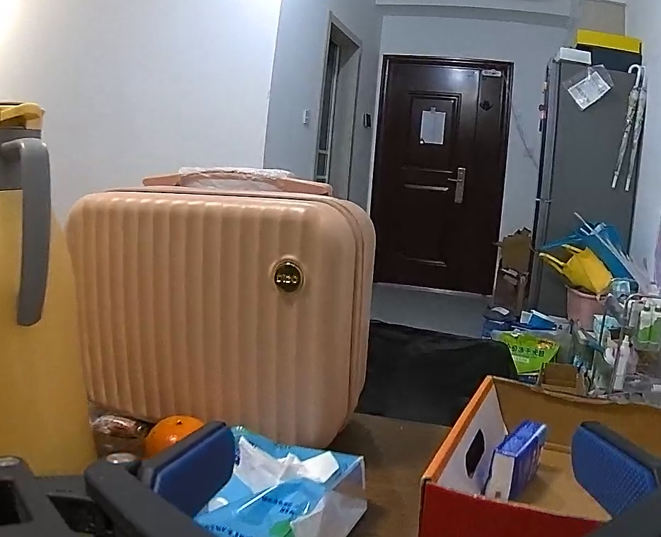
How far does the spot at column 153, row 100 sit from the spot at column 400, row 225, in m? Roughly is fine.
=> Estimated: 2.63 m.
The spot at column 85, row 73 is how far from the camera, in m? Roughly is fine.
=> Roughly 2.98 m from the viewpoint.
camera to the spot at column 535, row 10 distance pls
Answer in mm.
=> That's 3856 mm.
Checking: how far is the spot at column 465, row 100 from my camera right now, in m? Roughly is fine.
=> About 4.44 m.
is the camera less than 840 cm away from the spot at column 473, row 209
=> yes
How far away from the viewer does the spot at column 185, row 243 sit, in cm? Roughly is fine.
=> I'd estimate 46 cm.
